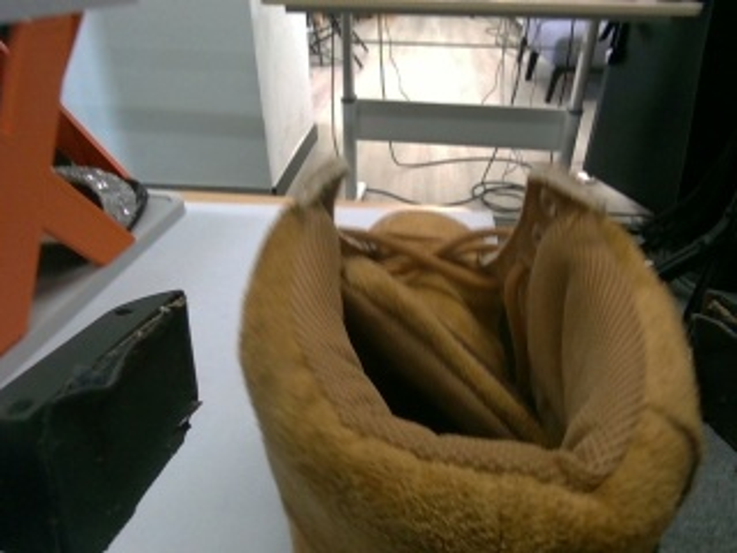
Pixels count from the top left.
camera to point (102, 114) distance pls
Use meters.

Approximately 1.76 m.

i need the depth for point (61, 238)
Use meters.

That's 0.30 m.

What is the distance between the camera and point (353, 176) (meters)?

Point (353, 176) sits about 1.84 m away.

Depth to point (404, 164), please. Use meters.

About 2.23 m from the camera.

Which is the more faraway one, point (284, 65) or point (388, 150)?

Looks like point (388, 150).

